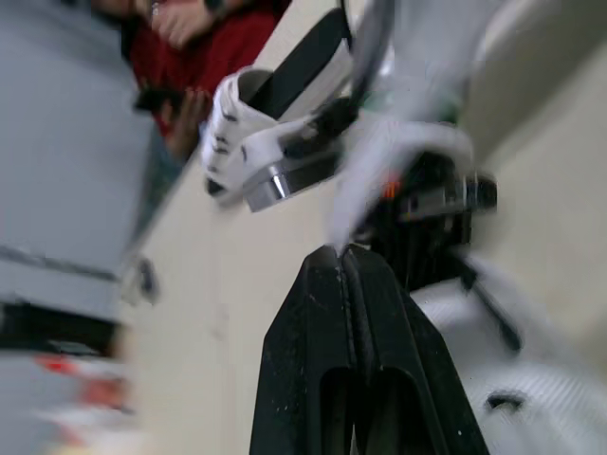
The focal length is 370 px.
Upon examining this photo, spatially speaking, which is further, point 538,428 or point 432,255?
point 432,255

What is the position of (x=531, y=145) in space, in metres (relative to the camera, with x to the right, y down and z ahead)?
(0.127, -0.046, 0.205)

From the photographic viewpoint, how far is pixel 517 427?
0.374 ft

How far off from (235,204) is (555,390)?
363mm

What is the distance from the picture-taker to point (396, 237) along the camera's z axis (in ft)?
0.552

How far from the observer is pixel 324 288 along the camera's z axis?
0.073 meters

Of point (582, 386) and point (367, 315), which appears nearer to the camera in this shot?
point (367, 315)

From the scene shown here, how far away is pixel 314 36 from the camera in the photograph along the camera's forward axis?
390 mm

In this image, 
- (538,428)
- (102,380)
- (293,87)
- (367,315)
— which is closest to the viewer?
(367,315)

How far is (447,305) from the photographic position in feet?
0.503

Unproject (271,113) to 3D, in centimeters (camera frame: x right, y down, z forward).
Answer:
(-3.3, -11.9, 38.7)

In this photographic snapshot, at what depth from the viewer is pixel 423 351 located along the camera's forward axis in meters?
0.063

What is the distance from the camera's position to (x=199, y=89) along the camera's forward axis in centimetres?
93.7

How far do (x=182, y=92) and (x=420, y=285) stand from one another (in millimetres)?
852

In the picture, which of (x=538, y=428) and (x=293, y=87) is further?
(x=293, y=87)

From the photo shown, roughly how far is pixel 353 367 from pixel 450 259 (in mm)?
121

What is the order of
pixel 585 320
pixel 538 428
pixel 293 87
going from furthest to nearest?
pixel 293 87
pixel 585 320
pixel 538 428

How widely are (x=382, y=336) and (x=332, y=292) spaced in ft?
0.045

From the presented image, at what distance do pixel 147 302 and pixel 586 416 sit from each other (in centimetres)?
51.7

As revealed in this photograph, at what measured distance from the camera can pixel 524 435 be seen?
0.368ft

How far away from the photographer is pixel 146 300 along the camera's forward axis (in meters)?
0.536

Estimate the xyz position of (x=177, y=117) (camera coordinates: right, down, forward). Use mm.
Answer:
(-309, -272, 910)

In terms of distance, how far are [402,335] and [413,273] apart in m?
0.109
